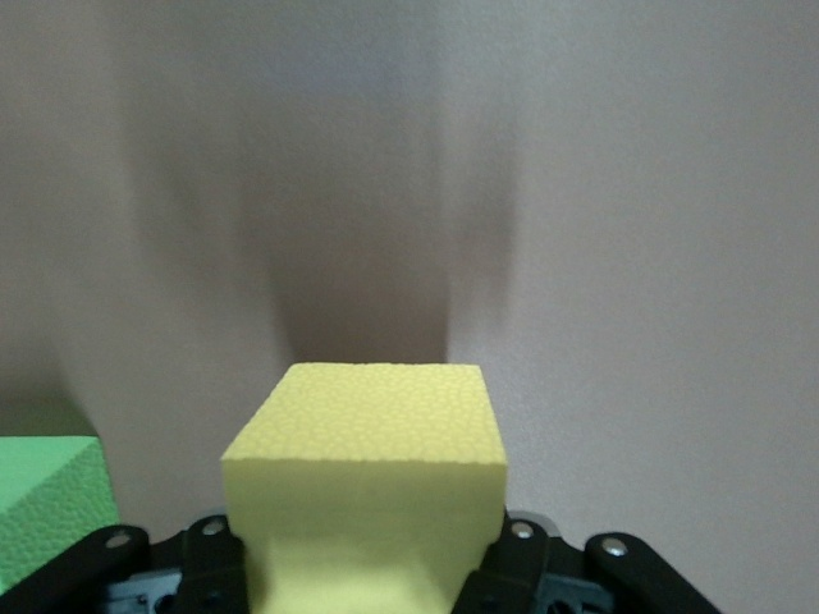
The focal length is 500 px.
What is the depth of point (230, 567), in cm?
9.4
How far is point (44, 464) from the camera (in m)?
0.198
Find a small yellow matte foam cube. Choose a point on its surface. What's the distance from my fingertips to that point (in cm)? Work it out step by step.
Where the fingertips would meet: pixel (382, 499), depth ≈ 16.4 cm
Small yellow matte foam cube: pixel (365, 473), depth ≈ 10.0 cm
Forward = object depth - fingertip depth = 10.0 - 16.4 = -6.4 cm
Right of the fingertips ≈ 0.1 cm
Down from the fingertips ≈ -3.0 cm
Straight-line distance = sqrt(forward^2 + right^2 + down^2) = sqrt((-6.4)^2 + 0.1^2 + (-3.0)^2) = 7.1 cm
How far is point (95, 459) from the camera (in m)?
0.216
